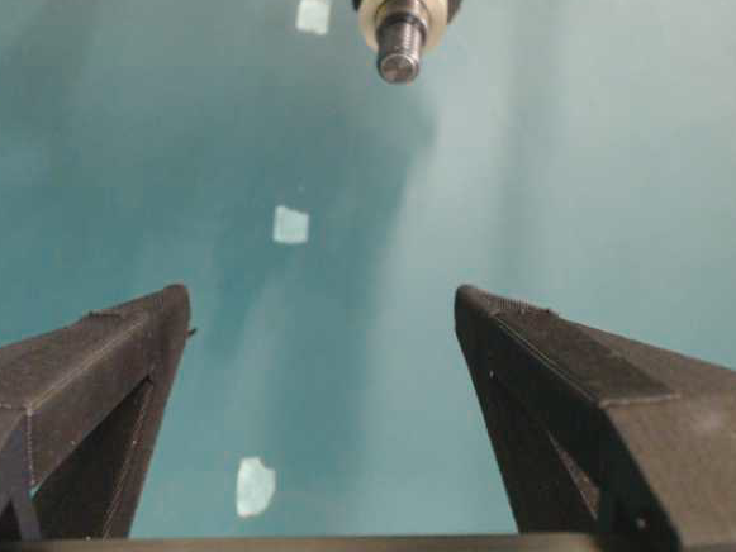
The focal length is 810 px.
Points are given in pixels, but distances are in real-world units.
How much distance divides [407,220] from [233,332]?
0.253 ft

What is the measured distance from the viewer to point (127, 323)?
5.20 inches

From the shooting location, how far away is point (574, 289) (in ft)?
1.011

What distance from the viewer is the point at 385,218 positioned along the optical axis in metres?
0.303

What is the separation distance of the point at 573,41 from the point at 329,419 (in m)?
0.173

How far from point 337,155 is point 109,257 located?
9.1 cm

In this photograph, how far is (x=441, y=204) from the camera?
30.6 cm

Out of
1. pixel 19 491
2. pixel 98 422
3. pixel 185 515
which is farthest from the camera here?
pixel 185 515

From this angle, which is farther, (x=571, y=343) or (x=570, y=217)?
(x=570, y=217)

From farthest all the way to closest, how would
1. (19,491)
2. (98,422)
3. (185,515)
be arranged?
(185,515) > (98,422) > (19,491)

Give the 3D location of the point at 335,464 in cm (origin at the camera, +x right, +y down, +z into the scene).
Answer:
(-1.1, 6.4, 27.6)

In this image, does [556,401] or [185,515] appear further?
[185,515]

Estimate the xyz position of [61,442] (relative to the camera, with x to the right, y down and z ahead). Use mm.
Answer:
(-40, 22, 103)

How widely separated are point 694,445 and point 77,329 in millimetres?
92

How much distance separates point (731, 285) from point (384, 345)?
0.136 m

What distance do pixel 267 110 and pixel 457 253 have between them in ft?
0.292

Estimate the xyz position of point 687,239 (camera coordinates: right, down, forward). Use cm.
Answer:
(12.2, -1.4, 31.1)

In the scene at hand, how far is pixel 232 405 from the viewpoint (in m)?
0.275

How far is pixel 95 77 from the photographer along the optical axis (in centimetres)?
28.6

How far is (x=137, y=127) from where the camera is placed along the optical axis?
28.9 centimetres

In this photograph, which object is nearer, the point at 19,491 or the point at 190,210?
the point at 19,491

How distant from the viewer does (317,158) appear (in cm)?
30.0

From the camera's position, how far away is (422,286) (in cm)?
30.1
